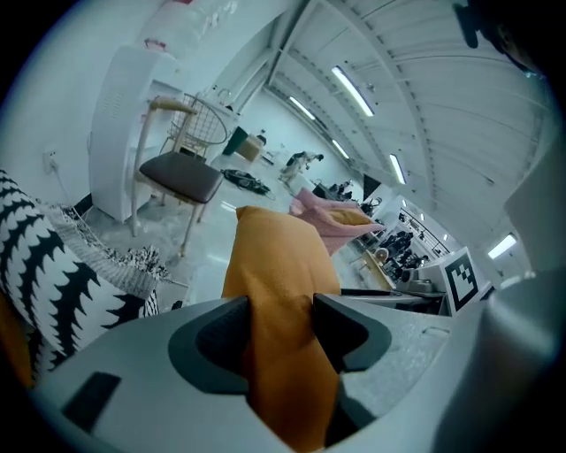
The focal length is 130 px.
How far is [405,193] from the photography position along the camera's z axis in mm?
3675

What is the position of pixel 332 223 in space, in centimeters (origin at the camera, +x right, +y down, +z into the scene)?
(37.8, -4.2, 96.9)

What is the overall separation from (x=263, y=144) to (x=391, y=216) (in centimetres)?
556.3

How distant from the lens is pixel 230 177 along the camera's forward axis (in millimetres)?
1772

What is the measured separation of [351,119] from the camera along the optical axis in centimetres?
285.2

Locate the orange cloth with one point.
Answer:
(274, 257)

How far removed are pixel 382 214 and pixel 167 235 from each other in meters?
6.214

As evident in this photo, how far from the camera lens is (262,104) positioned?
4070 mm

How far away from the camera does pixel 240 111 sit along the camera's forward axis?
3614 mm

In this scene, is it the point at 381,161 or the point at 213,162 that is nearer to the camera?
the point at 213,162

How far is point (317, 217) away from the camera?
95.9 cm

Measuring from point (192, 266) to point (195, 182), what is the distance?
0.455 metres

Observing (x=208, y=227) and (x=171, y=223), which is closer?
(x=171, y=223)

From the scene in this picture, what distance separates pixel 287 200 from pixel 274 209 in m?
0.991

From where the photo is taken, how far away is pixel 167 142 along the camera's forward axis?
706mm

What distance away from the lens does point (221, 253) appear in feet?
2.838

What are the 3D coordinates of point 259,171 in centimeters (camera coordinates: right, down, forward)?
(-60.2, -154.3, 340.1)

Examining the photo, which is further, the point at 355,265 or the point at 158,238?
the point at 355,265
